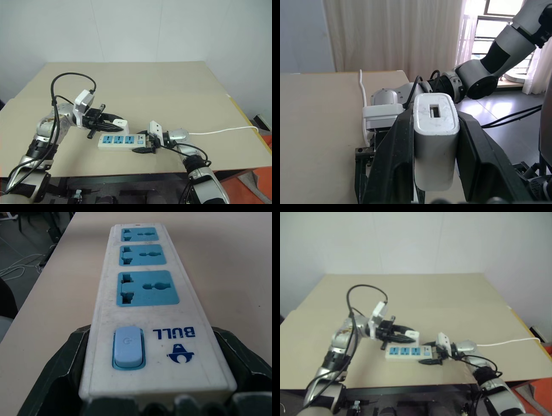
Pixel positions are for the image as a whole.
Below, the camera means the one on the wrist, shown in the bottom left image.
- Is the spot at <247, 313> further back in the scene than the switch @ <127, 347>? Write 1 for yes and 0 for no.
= 1
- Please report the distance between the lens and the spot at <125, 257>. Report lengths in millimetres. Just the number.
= 119
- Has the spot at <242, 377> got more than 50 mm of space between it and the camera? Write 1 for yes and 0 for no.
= 1
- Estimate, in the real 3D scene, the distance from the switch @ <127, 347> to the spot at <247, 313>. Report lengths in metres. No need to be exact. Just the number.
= 0.10
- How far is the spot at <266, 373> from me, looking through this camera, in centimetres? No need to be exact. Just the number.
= 6
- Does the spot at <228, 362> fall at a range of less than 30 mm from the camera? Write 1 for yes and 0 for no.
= 0
